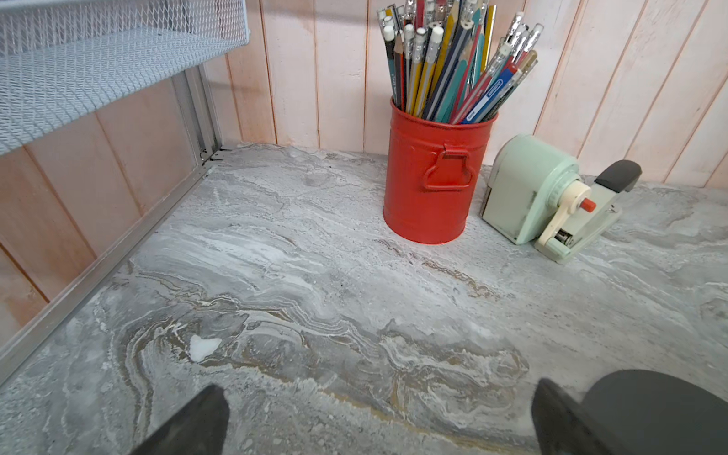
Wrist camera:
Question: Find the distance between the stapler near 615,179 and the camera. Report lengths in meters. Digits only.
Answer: 0.30

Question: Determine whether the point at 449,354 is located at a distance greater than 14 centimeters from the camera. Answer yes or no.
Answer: yes

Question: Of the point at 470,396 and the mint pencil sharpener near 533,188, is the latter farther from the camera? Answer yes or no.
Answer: yes

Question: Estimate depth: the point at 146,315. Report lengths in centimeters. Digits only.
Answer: 23

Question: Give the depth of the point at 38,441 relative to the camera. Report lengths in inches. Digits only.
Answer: 7

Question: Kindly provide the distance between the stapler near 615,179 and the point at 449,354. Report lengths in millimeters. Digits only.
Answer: 249

